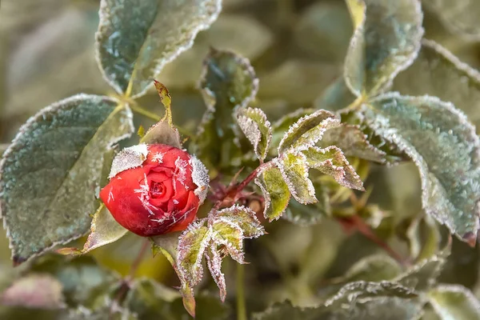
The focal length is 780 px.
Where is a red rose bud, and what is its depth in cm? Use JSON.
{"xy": [155, 189], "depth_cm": 19.9}
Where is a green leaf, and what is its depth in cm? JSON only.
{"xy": [222, 105], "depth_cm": 26.4}
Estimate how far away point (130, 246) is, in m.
0.322
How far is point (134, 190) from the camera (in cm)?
19.9
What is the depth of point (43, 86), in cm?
35.0
